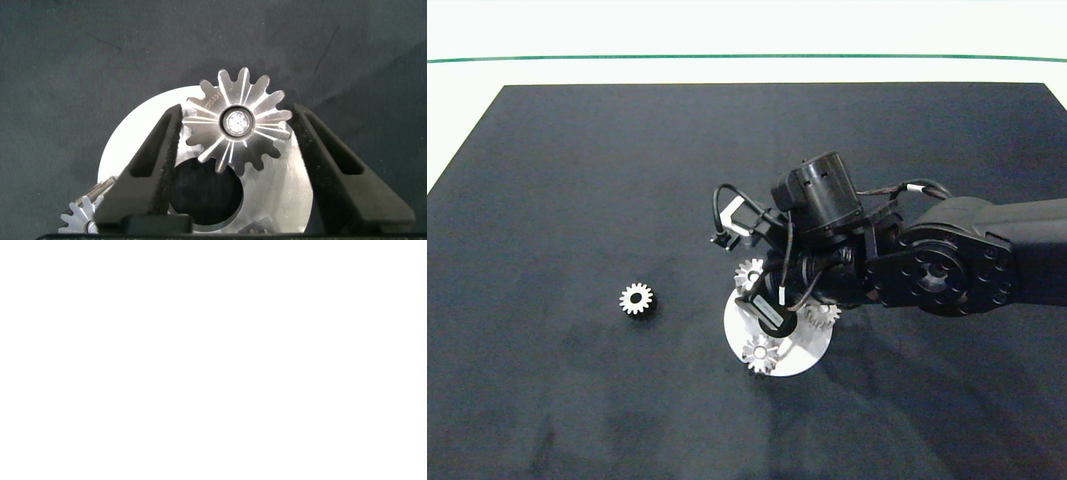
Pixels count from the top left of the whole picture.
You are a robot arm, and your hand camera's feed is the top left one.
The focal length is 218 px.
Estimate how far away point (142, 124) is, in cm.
12.6
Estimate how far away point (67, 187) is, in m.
0.15
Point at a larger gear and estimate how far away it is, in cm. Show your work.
Position in the image: (238, 121)
Edges: (182, 121), (285, 121)
Span in the image = 285 - 182 = 103 px
Physical span ≈ 5.0 cm
Distance = focal length × physical span / span in the image = 218 × 5.0 / 103 = 10.6 cm
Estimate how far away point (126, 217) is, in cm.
6.3
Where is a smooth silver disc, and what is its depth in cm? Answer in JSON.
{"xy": [134, 140], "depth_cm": 12.8}
